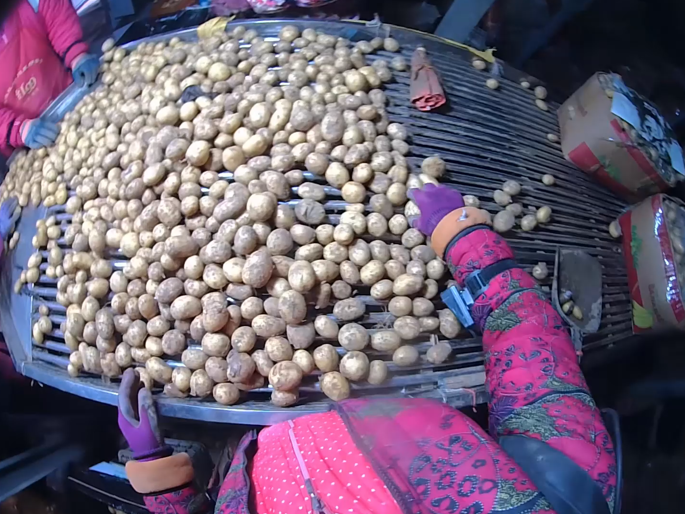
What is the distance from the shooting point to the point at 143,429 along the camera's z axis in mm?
275

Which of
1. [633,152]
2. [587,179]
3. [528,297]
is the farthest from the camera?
[587,179]

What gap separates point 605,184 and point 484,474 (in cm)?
108.9

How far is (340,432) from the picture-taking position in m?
0.27

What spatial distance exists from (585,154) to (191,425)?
5.775 ft

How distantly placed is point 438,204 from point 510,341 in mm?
256

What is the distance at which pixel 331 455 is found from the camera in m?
0.23

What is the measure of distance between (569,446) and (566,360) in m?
0.11

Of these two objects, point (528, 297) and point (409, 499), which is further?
point (528, 297)

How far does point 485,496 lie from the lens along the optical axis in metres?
0.12

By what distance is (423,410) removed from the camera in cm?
23.5

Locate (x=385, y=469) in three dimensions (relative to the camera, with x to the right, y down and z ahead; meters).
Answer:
(0.028, 0.156, 0.174)

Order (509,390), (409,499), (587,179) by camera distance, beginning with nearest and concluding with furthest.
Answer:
(409,499)
(509,390)
(587,179)

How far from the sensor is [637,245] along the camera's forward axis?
22.34 inches

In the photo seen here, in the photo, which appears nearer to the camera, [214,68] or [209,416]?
[209,416]

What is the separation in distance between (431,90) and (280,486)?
0.80m

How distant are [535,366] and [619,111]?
0.84m

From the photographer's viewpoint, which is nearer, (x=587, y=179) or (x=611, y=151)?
(x=611, y=151)

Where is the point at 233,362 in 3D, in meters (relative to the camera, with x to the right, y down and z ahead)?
(-0.171, 0.159, 0.413)

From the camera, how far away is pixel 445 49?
2.397 feet

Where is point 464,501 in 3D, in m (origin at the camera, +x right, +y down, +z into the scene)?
(0.071, 0.152, 0.124)

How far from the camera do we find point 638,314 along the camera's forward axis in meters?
0.56

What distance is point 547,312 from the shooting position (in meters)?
0.29
